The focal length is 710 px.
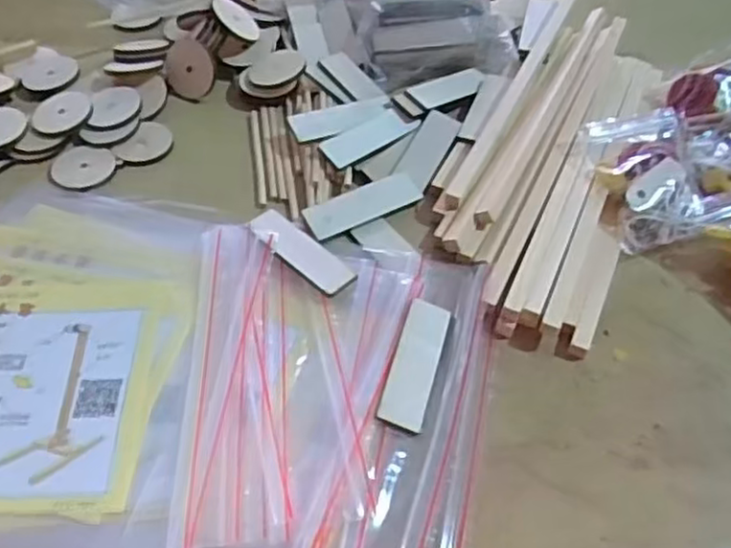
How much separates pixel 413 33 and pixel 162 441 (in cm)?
35.8

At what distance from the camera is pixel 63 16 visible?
0.619m

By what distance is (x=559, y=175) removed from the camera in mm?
465

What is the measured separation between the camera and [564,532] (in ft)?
1.124

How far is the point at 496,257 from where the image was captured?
431 mm

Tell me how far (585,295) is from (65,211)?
33.4 centimetres

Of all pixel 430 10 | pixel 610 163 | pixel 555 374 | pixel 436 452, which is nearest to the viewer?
pixel 436 452

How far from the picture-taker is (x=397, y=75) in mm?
545

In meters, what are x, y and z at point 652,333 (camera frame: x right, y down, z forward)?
(0.163, 0.034, 0.412)

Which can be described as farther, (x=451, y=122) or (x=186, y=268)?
(x=451, y=122)

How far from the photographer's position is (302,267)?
1.399ft

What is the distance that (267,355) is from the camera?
1.273ft

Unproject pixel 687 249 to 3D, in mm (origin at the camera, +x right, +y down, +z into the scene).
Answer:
(196, -15, 443)

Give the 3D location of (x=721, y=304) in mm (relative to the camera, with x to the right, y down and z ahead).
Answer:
(210, 18, 429)

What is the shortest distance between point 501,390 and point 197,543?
174 millimetres

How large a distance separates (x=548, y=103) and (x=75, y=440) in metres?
0.378

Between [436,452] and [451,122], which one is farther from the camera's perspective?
[451,122]

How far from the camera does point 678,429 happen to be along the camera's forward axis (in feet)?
1.237

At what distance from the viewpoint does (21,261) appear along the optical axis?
1.411 feet

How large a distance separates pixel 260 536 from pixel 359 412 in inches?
3.14

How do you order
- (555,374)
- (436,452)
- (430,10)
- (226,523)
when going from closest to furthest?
(226,523), (436,452), (555,374), (430,10)

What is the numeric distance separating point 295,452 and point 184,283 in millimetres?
129

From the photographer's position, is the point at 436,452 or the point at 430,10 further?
the point at 430,10
